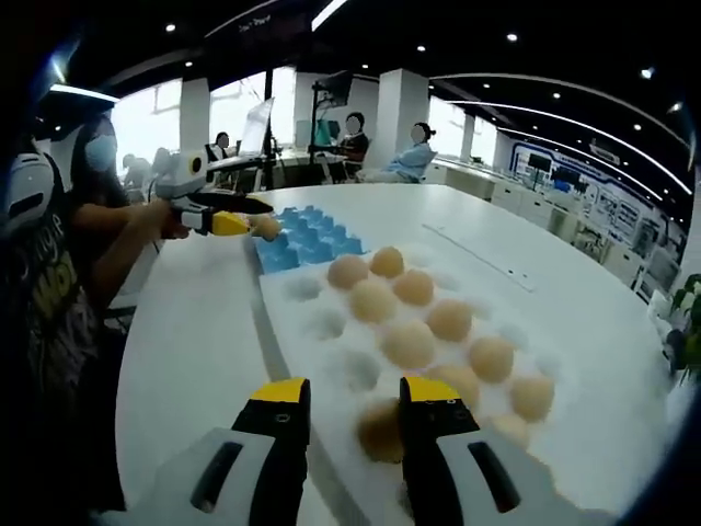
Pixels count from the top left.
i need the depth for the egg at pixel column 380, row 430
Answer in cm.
10.5 centimetres
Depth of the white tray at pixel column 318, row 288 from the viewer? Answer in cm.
23.1 centimetres
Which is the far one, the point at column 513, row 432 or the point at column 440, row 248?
the point at column 440, row 248
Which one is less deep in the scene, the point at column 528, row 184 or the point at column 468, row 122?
the point at column 528, row 184
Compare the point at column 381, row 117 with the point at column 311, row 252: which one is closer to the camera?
the point at column 311, row 252
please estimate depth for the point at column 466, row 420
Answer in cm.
6.3 centimetres
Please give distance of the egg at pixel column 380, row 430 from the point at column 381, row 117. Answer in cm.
495.8 centimetres
